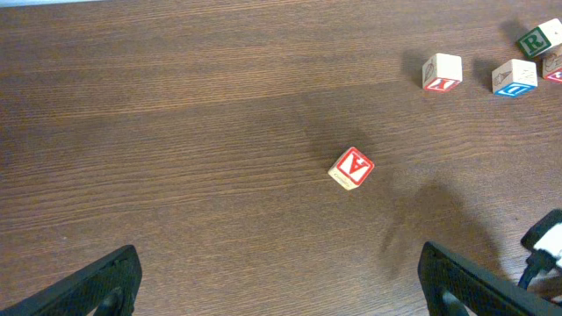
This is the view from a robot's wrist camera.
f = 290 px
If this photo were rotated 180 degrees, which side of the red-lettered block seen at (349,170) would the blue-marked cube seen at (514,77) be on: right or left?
left
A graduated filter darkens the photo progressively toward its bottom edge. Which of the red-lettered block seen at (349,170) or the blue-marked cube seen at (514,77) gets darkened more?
the red-lettered block
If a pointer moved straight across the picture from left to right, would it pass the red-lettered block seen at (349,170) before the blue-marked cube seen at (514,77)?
yes
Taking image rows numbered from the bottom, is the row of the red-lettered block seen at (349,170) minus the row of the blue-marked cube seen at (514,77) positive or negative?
negative
